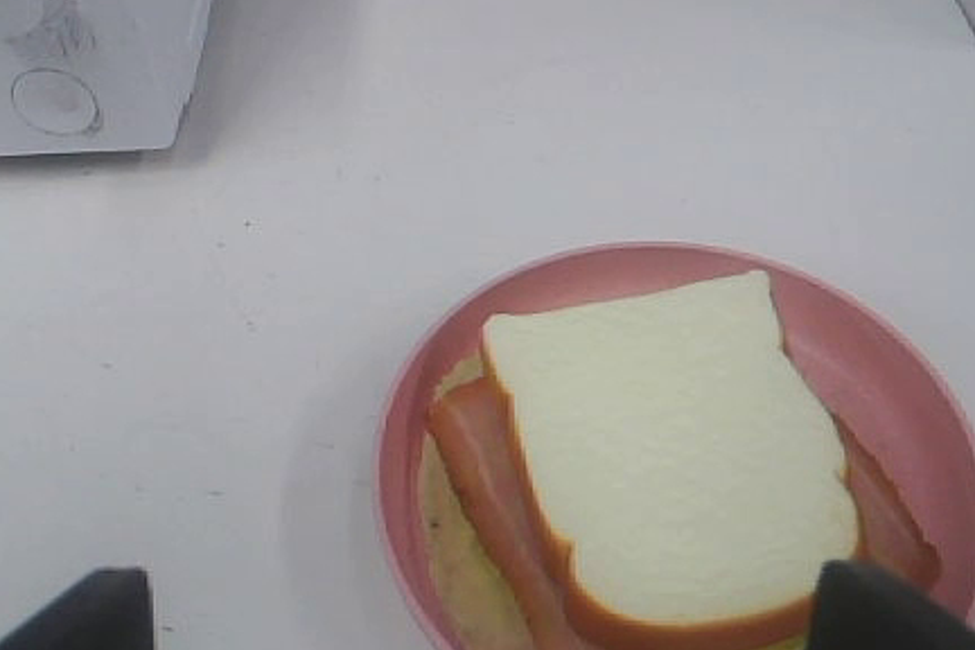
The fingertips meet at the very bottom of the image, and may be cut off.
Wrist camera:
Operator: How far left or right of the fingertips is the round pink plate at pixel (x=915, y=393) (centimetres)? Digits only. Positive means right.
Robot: 16.3
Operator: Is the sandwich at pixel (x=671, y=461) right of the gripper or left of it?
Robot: right
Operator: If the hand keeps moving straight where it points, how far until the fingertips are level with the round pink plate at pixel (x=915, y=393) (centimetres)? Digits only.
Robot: 27.1
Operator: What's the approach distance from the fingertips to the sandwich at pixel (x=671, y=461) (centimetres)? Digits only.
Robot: 22.2
